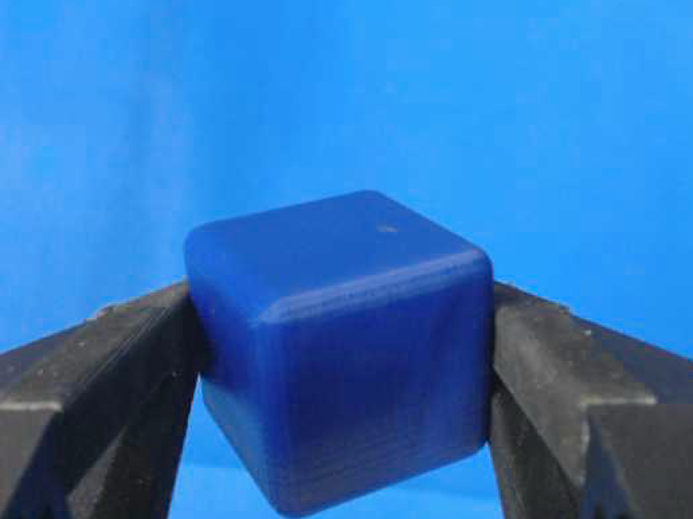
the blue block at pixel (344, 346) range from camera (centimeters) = 12.3
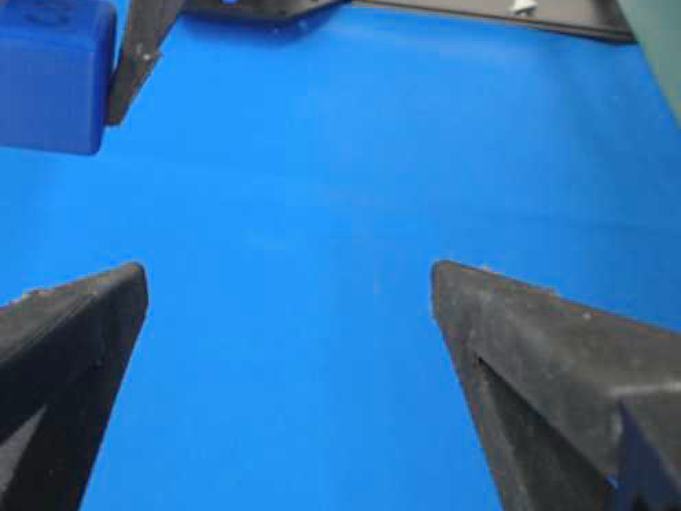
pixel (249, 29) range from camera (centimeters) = 70.6
